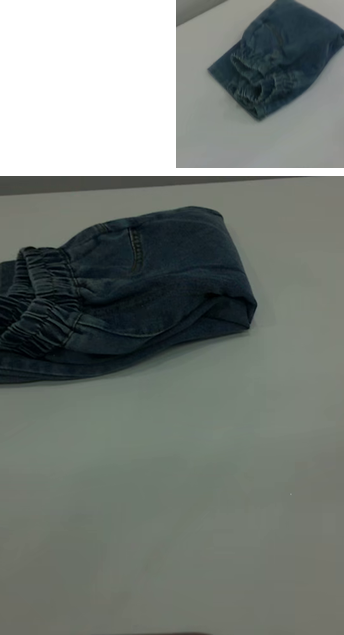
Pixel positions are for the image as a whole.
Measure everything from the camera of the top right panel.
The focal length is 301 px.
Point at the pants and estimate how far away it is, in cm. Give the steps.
Pixel: (282, 54)
Opposite edges: (236, 101), (318, 13)
Size in pixels = sqrt((318 - 236)**2 + (101 - 13)**2) = 120 px
True size ~ 26.4 cm
Depth = focal length * true size / size in pixels = 301 * 26.4 / 120 = 66.2 cm
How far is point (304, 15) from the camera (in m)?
0.659
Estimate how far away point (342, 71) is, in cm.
63.0
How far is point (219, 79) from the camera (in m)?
0.644
